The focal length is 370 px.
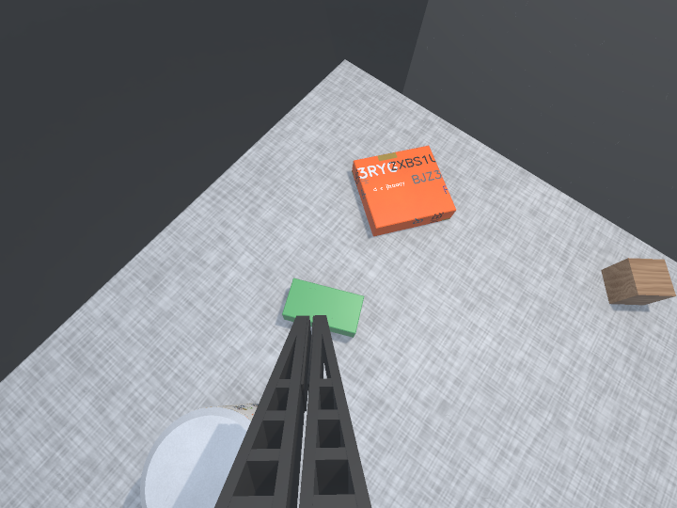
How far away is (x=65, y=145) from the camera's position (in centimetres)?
127.2

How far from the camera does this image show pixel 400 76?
146.6 cm

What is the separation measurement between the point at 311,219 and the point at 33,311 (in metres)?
1.119

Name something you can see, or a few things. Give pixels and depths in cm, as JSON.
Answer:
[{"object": "block", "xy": [324, 303], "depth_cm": 32.1}, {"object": "can", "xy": [195, 457], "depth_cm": 18.9}, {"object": "box", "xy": [401, 190], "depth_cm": 36.9}]

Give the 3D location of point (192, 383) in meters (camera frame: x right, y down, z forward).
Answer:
(-0.125, 0.111, 0.315)

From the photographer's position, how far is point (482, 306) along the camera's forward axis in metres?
0.353

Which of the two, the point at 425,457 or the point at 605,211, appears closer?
the point at 425,457

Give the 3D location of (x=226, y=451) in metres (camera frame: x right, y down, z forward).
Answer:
(-0.058, 0.102, 0.191)

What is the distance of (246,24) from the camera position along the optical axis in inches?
60.00

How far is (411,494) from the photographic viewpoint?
0.294 m

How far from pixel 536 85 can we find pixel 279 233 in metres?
0.498

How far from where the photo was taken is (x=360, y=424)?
31.0cm

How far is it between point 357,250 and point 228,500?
0.305m

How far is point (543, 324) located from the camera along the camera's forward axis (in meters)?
0.349

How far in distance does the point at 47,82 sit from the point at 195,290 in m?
1.546

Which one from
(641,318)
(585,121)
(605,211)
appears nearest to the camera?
(641,318)

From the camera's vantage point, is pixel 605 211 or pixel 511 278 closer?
pixel 511 278

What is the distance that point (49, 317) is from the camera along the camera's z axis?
1062 millimetres
